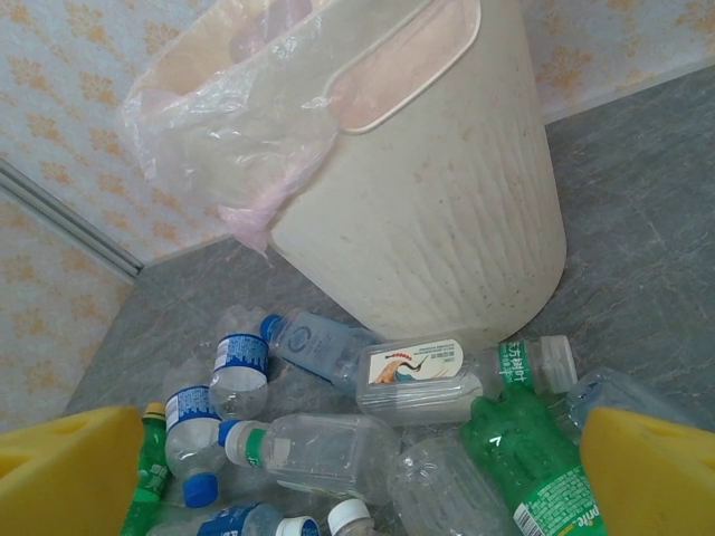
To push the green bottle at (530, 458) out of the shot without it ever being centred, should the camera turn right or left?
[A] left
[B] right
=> A
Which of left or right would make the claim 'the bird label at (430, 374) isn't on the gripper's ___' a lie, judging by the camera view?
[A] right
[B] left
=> A
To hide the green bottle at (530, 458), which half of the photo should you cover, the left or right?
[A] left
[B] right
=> B
